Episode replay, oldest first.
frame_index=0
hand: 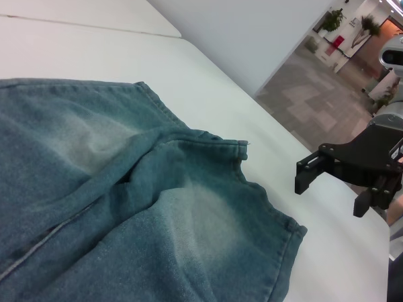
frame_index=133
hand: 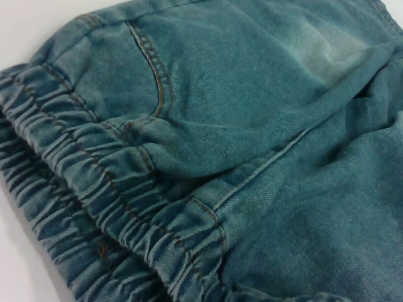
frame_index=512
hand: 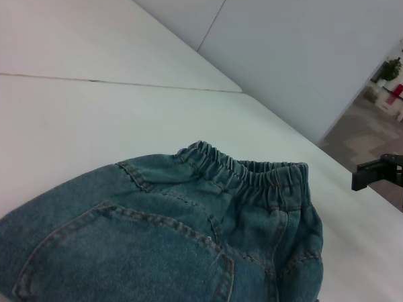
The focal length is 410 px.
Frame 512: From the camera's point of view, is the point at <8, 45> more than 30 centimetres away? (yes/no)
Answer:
yes
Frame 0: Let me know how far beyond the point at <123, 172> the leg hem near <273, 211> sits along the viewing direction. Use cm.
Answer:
15.8
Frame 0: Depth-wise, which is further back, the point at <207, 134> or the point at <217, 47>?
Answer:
point at <217, 47>
